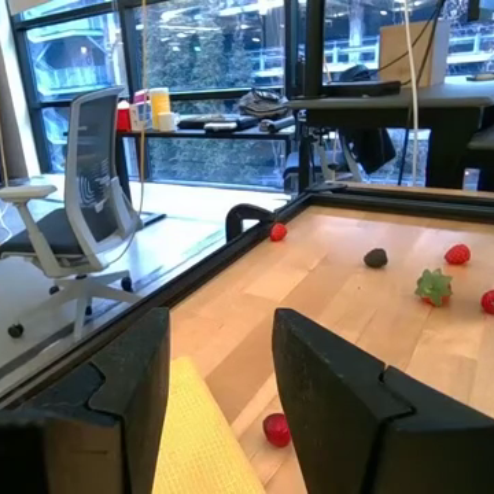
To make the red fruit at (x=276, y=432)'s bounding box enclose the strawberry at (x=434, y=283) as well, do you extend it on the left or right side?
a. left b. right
b
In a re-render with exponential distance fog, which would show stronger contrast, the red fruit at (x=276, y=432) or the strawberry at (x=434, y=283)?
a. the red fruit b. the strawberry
a
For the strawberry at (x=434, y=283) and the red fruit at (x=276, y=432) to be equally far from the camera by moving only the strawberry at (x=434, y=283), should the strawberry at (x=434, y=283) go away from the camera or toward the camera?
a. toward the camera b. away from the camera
a
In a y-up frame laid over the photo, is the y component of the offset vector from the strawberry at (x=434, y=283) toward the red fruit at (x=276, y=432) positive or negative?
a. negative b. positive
a
